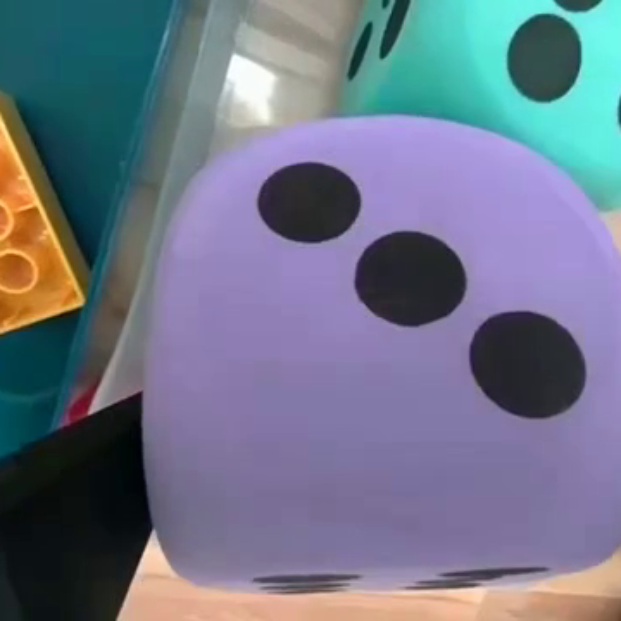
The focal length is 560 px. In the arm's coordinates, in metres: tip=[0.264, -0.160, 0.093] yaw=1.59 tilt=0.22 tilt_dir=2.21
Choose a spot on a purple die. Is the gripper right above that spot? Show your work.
Purple die: pixel (392, 352)
Where the gripper would land: (391, 407)
Offset right in the image: about -0.009 m
Offset up in the image: about 0.020 m
Image right, in the arm's axes = (cos(yaw), sin(yaw)) = (cos(1.59), sin(1.59)) = (-0.019, 1.000)
Image up, in the arm's axes = (-sin(yaw), cos(yaw)) = (-1.000, -0.019)
Move = offset right * image right + offset up * image up = -0.009 * (-0.019, 1.000) + 0.020 * (-1.000, -0.019) = (-0.020, -0.009) m
New position = tip + move = (0.264, -0.160) + (-0.020, -0.009) = (0.244, -0.169) m
Distance to move = sqrt((-0.020)^2 + (-0.009)^2) = 0.022 m
Lined up (within 0.02 m)? 0.022 >= 0.02, so no
